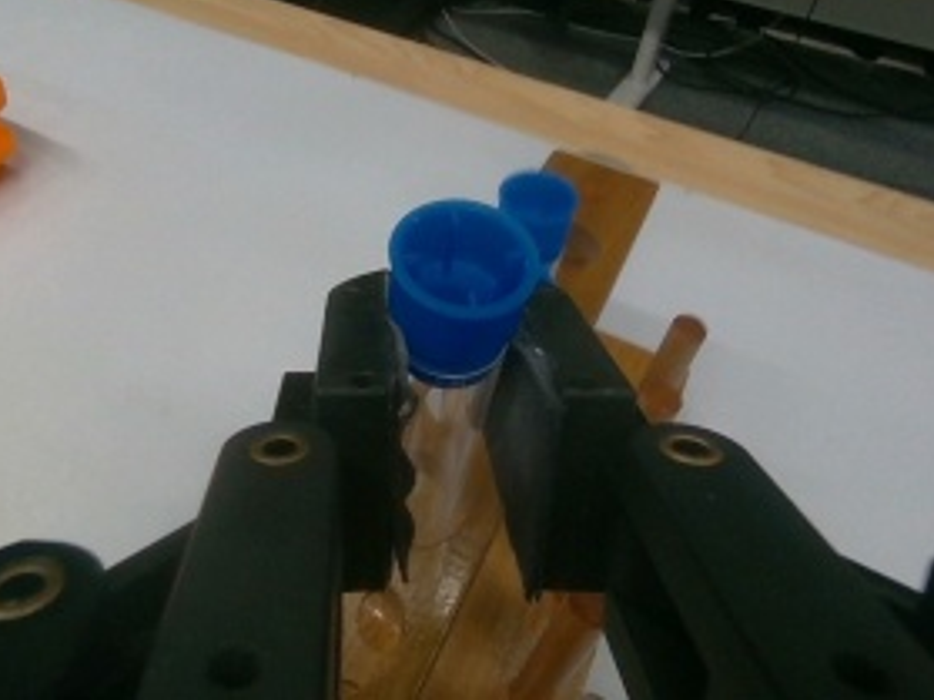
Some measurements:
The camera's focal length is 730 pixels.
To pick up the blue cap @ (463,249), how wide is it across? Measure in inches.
0.5

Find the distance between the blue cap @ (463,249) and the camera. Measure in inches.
2.9

